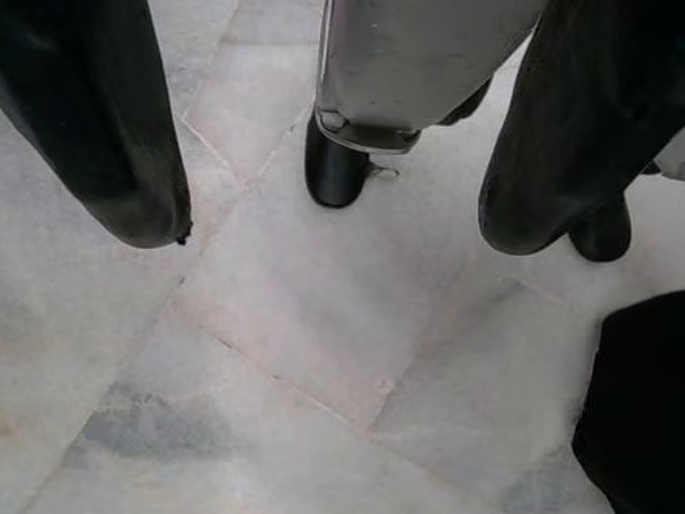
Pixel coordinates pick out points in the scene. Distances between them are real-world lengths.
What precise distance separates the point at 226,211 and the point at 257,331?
0.14 m

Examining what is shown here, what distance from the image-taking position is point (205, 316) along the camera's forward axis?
0.61m

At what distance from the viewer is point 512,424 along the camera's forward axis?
0.64 m

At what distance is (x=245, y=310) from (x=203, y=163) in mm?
174

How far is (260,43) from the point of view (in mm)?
619

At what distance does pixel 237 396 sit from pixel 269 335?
7.9cm

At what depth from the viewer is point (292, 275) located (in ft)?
2.02

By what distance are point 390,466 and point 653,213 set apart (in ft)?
1.40

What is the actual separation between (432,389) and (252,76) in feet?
1.37

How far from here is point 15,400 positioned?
59.8 centimetres

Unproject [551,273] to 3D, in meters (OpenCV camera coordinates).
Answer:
(0.243, 0.020, 0.635)

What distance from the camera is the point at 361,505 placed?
0.61 meters

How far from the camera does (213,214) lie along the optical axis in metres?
0.61

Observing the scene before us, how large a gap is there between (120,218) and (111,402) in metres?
0.59

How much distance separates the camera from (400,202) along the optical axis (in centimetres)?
62.6

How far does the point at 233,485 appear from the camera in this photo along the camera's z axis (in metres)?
0.61

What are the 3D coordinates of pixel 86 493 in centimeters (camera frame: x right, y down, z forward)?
(-29.6, 27.3, 59.9)

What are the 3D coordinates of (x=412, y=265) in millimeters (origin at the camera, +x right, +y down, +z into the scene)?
(79, 11, 624)
